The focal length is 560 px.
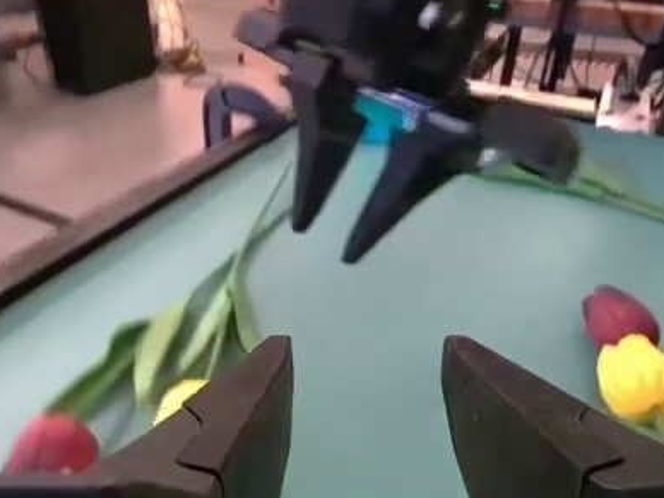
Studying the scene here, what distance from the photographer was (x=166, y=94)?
3.351 m

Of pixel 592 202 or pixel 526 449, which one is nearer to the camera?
pixel 526 449

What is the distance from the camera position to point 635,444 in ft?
0.214

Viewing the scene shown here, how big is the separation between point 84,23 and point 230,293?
331.4 centimetres

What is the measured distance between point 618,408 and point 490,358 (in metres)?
0.206

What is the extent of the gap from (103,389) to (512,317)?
9.20 inches

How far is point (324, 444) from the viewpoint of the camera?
9.98 inches

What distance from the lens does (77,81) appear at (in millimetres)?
3264

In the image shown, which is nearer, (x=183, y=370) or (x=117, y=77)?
(x=183, y=370)

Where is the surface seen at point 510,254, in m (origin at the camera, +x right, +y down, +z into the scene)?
(0.126, 0.004, 0.395)

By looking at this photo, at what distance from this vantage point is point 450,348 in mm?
103

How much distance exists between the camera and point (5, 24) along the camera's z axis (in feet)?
11.546

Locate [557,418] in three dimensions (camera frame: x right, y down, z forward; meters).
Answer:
(0.029, 0.022, 0.072)

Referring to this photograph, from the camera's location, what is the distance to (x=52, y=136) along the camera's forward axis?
277.4cm

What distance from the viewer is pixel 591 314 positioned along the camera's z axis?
1.037ft

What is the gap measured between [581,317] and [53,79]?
3.811 metres

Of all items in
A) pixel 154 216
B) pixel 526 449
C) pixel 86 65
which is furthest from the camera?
pixel 86 65

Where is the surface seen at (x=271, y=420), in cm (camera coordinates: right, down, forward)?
(-0.9, 2.4, 7.8)

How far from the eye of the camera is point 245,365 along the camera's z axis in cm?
8.8

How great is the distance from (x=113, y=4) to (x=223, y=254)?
3.357 metres

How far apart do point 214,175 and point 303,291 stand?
7.09 inches

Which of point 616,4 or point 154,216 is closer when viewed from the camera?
point 154,216

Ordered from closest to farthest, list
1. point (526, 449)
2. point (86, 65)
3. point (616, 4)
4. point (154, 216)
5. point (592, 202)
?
1. point (526, 449)
2. point (154, 216)
3. point (592, 202)
4. point (616, 4)
5. point (86, 65)
